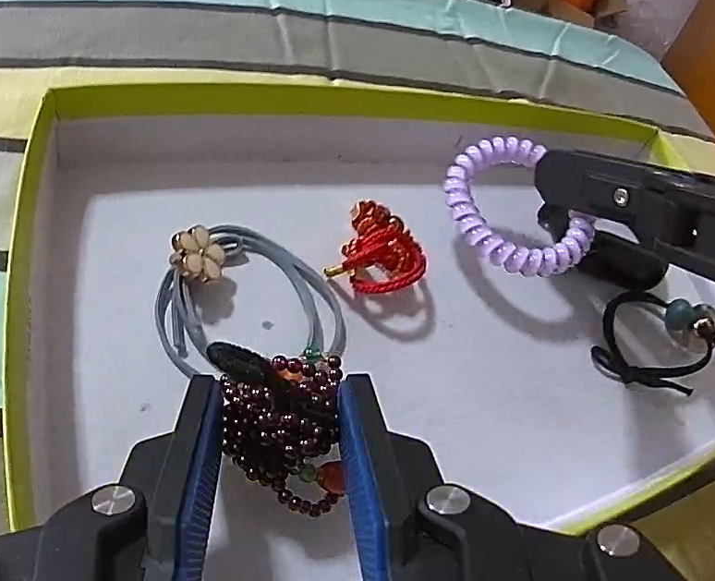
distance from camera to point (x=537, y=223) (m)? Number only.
0.227
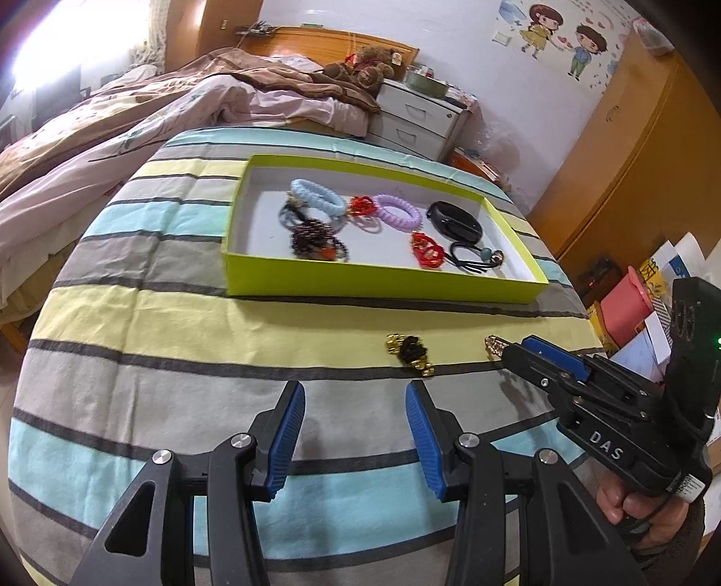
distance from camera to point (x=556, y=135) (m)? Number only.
1.023
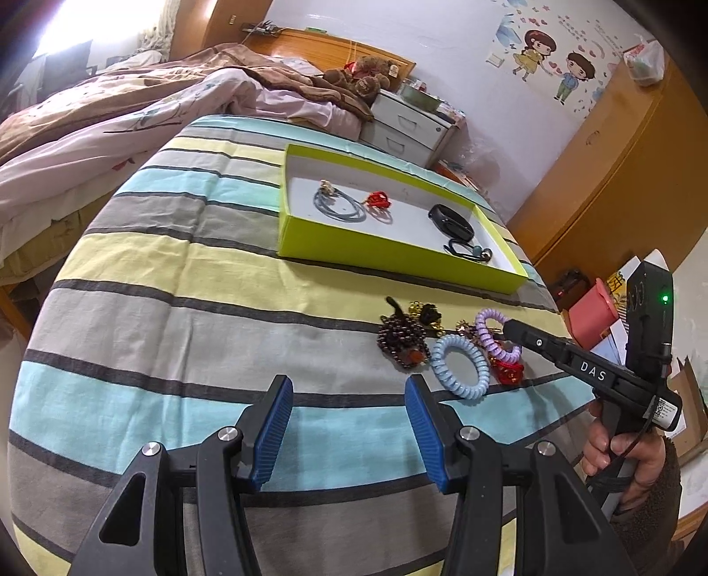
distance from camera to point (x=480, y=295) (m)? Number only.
0.265
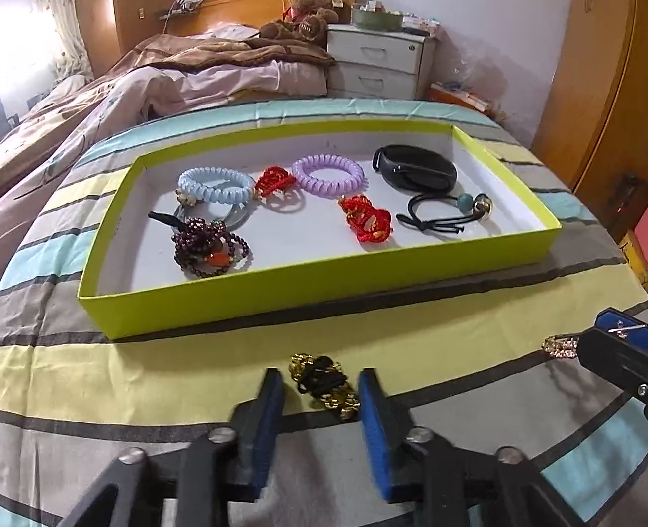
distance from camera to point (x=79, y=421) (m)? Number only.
0.097
